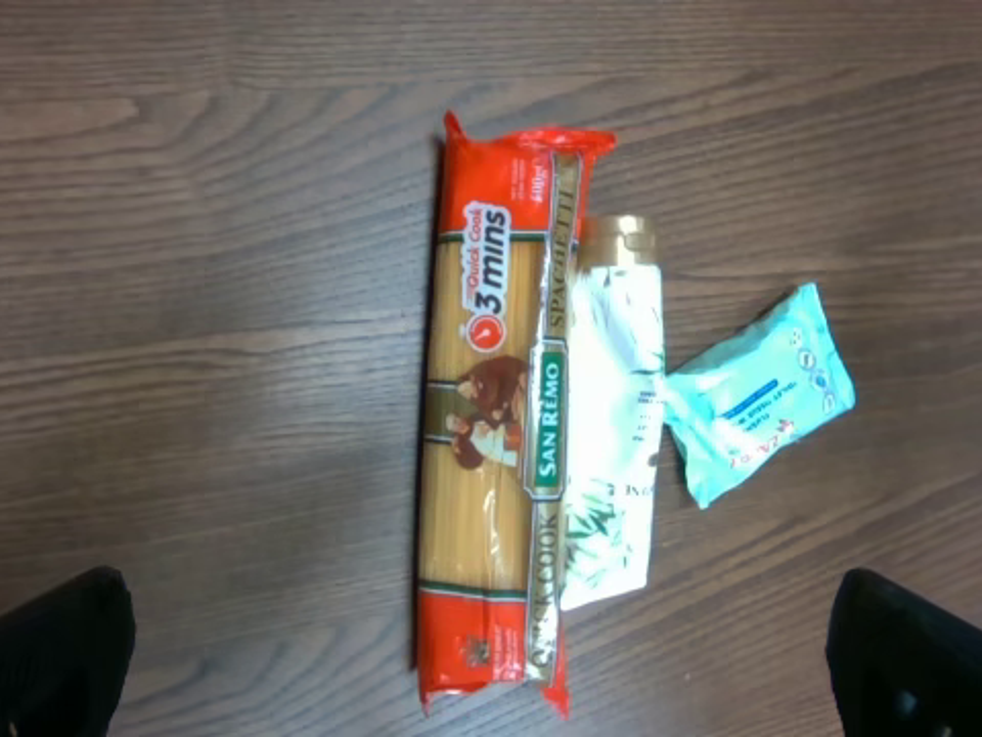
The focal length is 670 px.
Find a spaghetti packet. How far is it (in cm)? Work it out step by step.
Location: (492, 561)
Endpoints: (484, 687), (529, 132)
Size in the image = √((529 − 484)² + (687 − 132)²) = 557 px
Physical size ≈ 28.4 cm
Distance = focal length × physical size ÷ size in the image = 670 × 28.4 ÷ 557 = 34.2 cm
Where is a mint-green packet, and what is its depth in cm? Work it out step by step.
Location: (764, 387)
Endpoints: (723, 344), (789, 443)
Size in the image = √((789 − 723)² + (443 − 344)²) = 119 px
Physical size ≈ 6.9 cm
Distance = focal length × physical size ÷ size in the image = 670 × 6.9 ÷ 119 = 38.8 cm
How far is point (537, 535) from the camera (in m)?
0.335
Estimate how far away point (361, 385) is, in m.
0.357
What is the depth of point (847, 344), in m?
0.433
